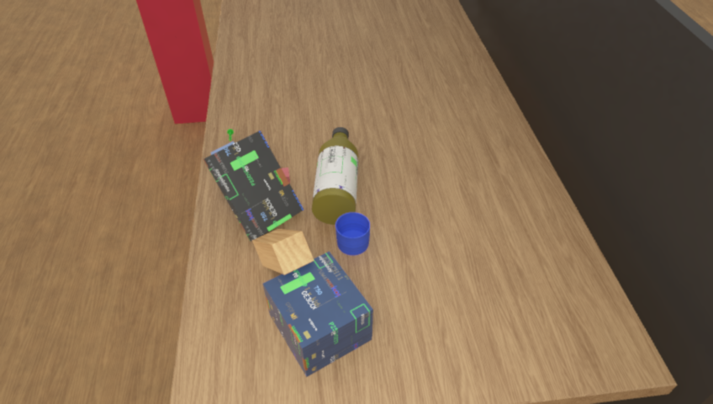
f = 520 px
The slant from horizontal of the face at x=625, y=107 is 90°.
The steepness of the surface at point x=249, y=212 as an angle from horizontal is 46°.
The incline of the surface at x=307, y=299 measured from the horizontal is 0°.
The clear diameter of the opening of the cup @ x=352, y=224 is 5 centimeters.
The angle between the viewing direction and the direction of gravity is 44°.
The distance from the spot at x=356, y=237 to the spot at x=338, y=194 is 7 centimeters.
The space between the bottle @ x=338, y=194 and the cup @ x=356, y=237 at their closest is 1 centimeter.
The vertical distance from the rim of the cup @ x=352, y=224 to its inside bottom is 4 centimeters.
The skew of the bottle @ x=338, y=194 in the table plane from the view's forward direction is 2°.
